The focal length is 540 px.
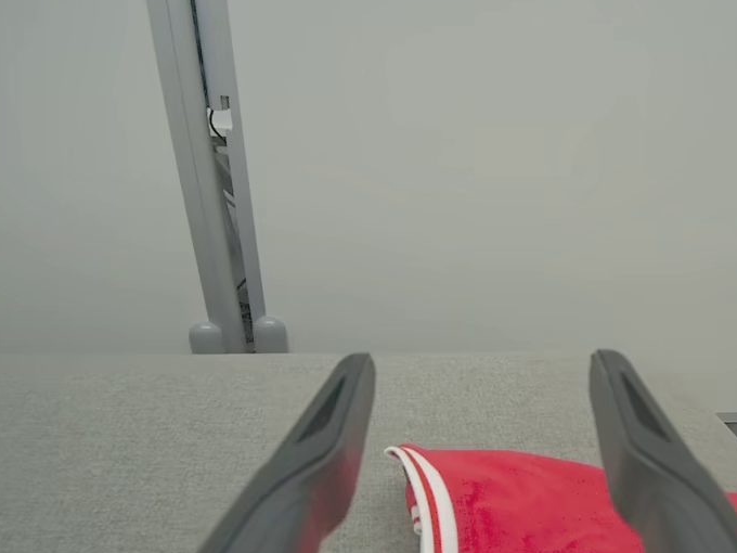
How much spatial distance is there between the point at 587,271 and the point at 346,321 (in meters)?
0.320

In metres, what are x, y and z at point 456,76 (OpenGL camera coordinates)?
(0.093, 0.211, -0.578)

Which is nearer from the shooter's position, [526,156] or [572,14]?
[572,14]

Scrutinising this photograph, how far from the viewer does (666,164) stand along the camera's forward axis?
593 millimetres

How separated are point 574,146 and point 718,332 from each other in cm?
34.9

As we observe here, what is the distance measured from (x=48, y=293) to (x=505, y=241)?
0.538 metres

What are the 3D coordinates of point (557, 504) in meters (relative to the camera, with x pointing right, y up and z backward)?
(0.077, -0.094, -0.205)

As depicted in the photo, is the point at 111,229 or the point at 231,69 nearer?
the point at 231,69

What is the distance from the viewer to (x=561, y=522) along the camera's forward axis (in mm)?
196

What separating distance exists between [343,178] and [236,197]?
120 millimetres

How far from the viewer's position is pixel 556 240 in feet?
2.108

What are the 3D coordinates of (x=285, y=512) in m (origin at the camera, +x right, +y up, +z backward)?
(-0.011, -0.032, -0.073)

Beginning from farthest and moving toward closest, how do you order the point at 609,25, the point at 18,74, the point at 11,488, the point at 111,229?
the point at 111,229 > the point at 18,74 > the point at 609,25 > the point at 11,488

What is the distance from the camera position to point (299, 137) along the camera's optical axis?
0.617 meters

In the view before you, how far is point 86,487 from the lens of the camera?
27.0 cm

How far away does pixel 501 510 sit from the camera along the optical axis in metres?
0.200

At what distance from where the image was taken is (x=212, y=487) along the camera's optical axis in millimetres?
267

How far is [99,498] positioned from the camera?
0.862 feet

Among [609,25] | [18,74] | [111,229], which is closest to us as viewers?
[609,25]

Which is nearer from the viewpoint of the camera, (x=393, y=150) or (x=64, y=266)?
(x=393, y=150)

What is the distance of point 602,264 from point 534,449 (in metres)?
0.435

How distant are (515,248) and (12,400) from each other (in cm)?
50.3

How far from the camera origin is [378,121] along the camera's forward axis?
0.604 metres
